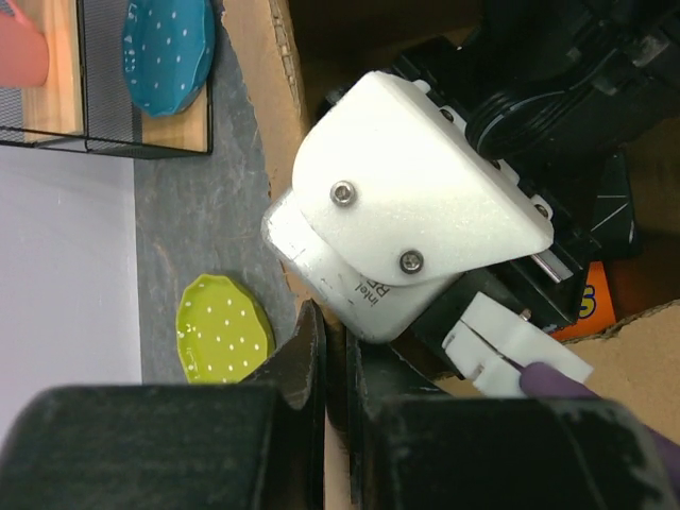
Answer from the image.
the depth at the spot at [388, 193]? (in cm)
9.8 cm
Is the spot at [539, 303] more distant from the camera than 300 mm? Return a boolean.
false
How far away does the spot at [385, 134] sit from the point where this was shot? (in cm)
9.8 cm
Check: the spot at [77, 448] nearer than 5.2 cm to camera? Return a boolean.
true
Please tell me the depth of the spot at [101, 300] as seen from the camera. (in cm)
69.4 cm
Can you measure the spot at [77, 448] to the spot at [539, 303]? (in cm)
12.1 cm
